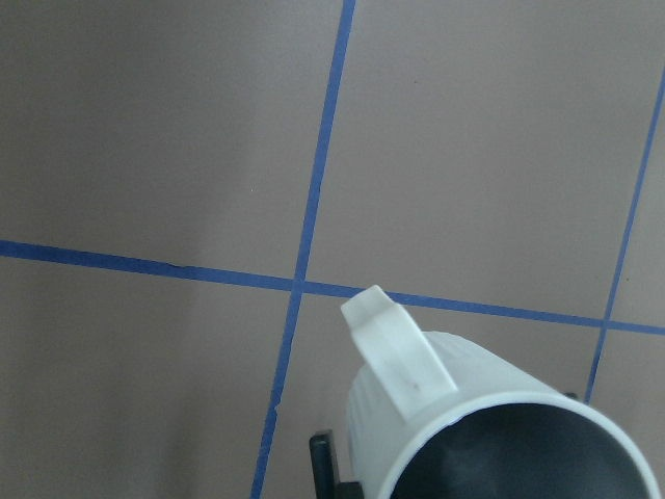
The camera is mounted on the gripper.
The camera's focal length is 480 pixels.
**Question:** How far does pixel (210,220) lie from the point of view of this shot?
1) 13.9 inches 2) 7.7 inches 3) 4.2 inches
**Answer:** 1

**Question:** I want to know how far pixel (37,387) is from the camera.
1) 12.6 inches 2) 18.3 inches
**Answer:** 1

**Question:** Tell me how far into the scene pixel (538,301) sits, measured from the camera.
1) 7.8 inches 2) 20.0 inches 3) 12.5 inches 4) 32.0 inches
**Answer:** 2

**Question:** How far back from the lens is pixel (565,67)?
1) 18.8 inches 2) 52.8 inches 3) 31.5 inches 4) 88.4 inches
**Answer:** 1

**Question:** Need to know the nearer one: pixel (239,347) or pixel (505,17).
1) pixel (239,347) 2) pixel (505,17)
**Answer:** 1

